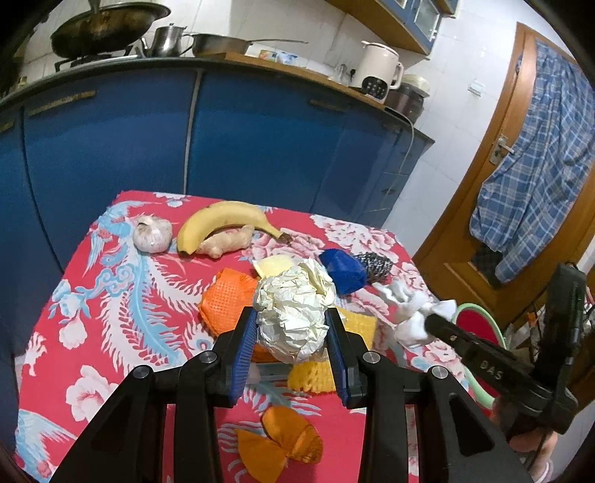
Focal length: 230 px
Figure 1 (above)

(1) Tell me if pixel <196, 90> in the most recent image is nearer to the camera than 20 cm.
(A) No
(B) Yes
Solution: A
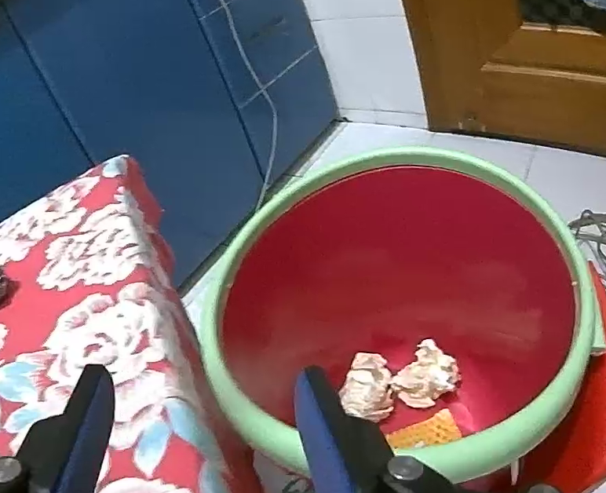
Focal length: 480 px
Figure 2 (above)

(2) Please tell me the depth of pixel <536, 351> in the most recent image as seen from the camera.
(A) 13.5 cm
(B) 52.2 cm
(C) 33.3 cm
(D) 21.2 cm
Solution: C
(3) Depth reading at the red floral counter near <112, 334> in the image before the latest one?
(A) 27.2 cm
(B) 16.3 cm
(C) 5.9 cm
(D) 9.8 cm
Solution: B
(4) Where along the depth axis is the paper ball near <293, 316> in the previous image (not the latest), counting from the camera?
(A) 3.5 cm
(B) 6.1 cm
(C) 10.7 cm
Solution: C
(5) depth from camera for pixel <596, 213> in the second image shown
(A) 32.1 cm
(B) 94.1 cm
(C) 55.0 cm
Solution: B
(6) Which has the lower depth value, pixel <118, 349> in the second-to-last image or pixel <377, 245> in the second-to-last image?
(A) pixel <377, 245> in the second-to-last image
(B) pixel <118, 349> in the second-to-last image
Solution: B
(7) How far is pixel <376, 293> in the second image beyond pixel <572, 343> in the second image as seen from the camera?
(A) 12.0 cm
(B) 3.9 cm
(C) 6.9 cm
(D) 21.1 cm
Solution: D
